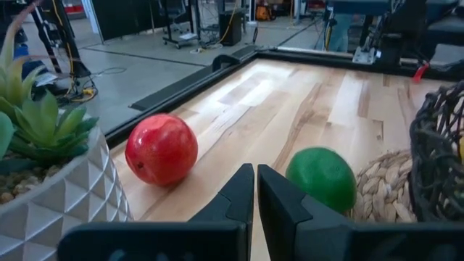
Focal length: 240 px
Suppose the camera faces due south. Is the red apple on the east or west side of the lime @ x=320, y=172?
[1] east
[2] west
[1] east

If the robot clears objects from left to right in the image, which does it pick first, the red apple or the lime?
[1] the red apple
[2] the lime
[1] the red apple

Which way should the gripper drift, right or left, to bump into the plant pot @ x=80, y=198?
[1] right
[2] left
[2] left

